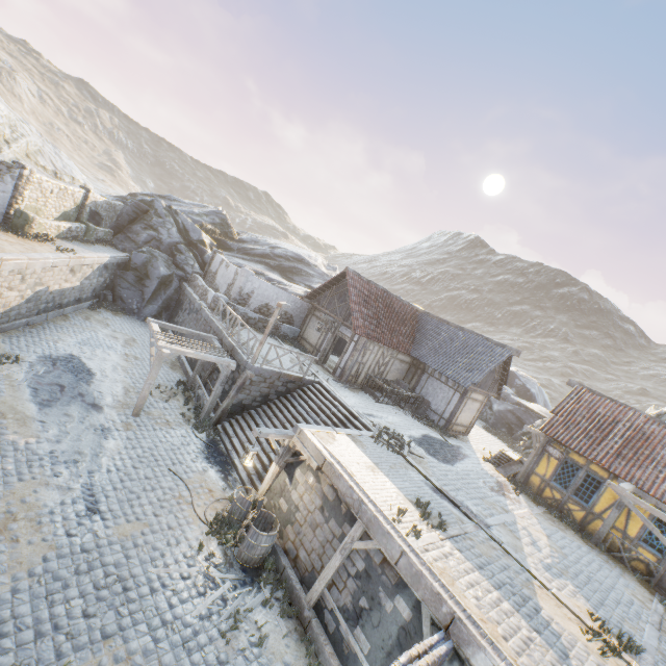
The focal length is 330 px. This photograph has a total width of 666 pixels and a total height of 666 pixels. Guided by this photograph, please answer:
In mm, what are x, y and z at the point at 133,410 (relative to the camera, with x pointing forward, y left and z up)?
(12859, 7696, -2994)

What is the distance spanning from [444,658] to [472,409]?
51.7 feet

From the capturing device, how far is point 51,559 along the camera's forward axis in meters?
7.14

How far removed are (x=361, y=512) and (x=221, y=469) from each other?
20.6 ft

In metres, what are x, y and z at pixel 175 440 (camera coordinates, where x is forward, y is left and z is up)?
(12.72, 6.02, -4.11)

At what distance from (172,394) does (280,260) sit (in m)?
22.6

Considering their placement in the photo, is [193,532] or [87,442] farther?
[87,442]

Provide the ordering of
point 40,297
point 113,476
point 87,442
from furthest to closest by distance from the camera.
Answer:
point 40,297, point 87,442, point 113,476

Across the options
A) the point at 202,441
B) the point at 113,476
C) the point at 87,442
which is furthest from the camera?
the point at 202,441

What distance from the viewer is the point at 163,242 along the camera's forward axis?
24.8 metres

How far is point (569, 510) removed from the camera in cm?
1466

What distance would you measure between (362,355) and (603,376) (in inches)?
3193

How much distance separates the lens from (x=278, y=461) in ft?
36.4

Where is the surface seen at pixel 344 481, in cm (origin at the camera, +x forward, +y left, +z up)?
(913, -33, -407)

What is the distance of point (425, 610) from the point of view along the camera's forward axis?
272 inches

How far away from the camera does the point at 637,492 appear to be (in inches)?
517

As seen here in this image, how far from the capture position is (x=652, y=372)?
78.6 meters

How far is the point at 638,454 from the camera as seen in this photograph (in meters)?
14.2

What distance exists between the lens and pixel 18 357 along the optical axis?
501 inches

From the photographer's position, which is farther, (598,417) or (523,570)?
(598,417)

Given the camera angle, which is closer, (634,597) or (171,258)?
(634,597)

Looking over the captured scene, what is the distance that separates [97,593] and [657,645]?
546 inches

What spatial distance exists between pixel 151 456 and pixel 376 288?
15.1 metres
